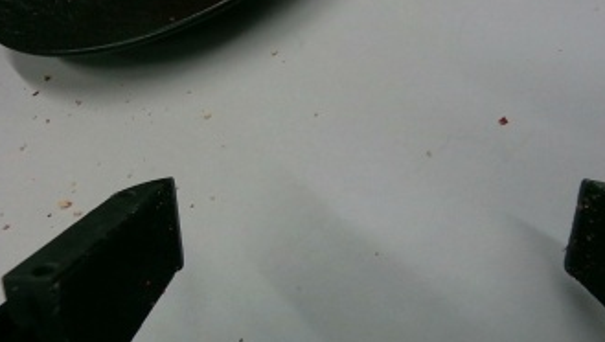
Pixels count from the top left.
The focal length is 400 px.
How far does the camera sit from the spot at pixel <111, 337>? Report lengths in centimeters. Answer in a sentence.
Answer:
The camera depth at the spot at pixel <111, 337> is 6.8cm.
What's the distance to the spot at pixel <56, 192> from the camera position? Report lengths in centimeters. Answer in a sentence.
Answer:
Seen from the camera, the spot at pixel <56, 192> lies at a depth of 16.1cm.
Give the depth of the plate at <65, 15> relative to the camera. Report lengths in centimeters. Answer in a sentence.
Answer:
The plate at <65, 15> lies at roughly 20.6cm from the camera.
